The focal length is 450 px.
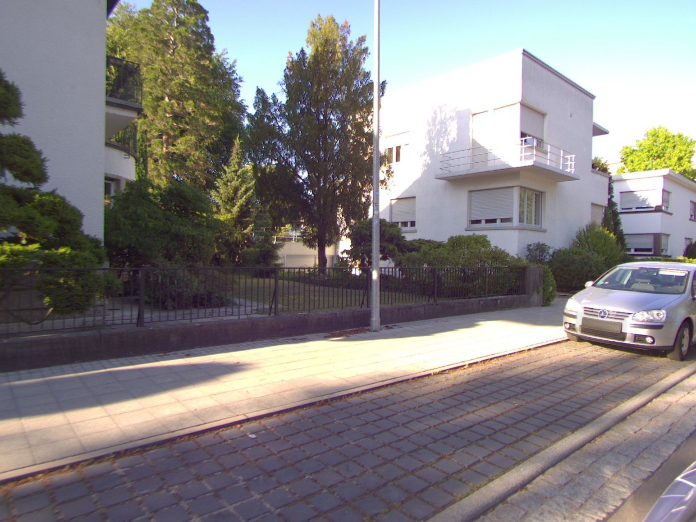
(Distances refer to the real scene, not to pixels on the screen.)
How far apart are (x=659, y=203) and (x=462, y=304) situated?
1182 inches

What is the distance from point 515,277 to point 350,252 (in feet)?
16.4

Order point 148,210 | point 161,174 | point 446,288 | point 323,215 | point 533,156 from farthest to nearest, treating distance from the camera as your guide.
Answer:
point 161,174 → point 533,156 → point 323,215 → point 446,288 → point 148,210

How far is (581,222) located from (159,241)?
20160mm

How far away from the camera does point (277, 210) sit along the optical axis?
16.6 metres

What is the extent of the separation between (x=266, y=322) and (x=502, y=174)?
49.0 ft

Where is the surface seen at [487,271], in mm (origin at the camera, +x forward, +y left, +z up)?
(12054, -3686, -253)

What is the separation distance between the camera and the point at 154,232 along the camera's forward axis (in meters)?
9.97

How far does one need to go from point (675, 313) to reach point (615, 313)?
77cm

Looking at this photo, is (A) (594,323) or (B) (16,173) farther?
(A) (594,323)

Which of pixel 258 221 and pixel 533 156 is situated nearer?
pixel 533 156

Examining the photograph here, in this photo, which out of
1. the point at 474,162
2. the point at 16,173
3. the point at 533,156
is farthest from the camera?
the point at 474,162

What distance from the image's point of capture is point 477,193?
20.0 metres

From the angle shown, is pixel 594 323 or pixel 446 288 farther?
pixel 446 288

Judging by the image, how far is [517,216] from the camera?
1863 centimetres

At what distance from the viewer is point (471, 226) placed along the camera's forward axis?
20023 millimetres

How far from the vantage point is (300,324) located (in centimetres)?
737

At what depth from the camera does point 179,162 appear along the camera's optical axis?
30650mm

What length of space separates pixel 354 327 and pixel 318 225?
8539 millimetres

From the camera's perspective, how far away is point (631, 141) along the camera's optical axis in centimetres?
4969

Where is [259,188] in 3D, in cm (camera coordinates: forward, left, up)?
(1542, 307, 243)

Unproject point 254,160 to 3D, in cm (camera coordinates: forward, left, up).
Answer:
(1538, 324, 337)

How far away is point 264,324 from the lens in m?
6.91
